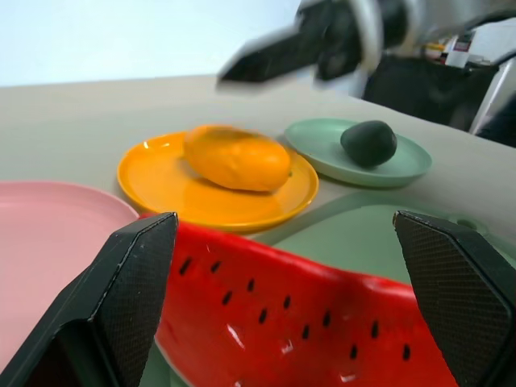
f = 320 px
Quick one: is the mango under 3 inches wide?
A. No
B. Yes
B. Yes
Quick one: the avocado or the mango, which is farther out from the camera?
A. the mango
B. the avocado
B. the avocado
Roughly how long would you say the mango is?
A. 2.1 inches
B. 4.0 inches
B. 4.0 inches
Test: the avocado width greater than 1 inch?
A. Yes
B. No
A. Yes
